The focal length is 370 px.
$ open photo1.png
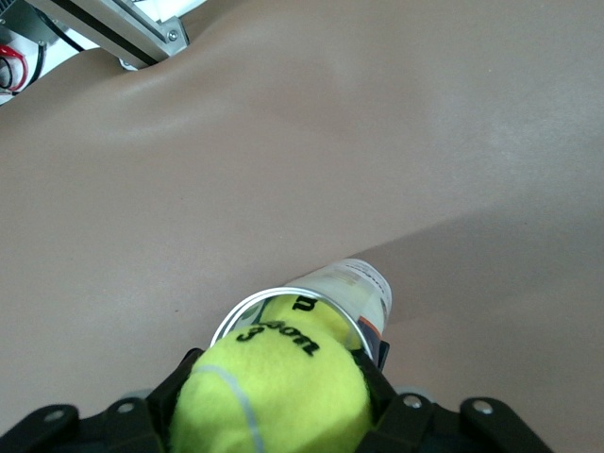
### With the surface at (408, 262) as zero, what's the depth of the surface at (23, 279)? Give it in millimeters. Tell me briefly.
101 mm more distance.

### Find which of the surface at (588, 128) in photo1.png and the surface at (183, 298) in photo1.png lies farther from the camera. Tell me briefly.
It would be the surface at (183, 298) in photo1.png.

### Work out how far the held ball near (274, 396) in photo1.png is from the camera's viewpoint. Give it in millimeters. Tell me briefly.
103 mm from the camera.

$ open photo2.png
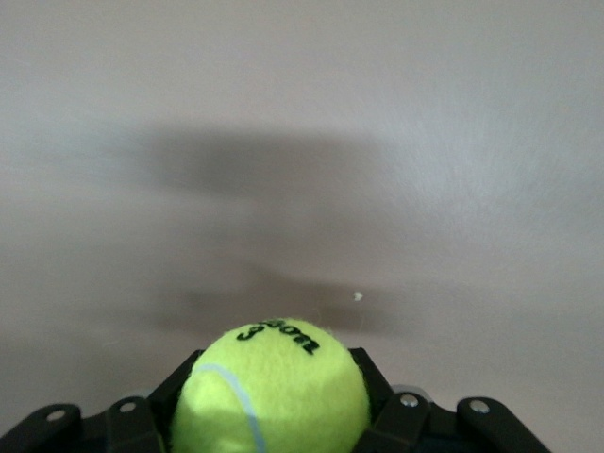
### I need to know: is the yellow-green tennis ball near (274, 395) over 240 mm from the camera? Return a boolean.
false

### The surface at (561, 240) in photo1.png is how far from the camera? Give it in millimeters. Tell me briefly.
317 mm.

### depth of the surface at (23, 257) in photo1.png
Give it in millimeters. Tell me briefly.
Close to 446 mm.

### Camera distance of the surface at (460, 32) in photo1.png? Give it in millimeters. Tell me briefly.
Its depth is about 331 mm.

